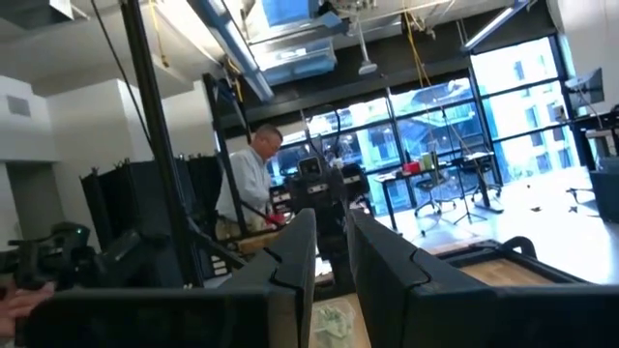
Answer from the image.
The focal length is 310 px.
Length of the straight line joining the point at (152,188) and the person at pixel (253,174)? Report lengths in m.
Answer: around 1.90m
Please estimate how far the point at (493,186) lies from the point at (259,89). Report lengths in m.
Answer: around 3.49m
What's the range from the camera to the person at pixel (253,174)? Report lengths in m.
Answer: around 1.94m
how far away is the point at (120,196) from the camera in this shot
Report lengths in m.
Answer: around 3.13m
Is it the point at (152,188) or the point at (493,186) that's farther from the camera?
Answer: the point at (493,186)
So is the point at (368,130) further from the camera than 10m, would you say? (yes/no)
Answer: no
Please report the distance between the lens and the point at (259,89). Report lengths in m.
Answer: around 4.26m
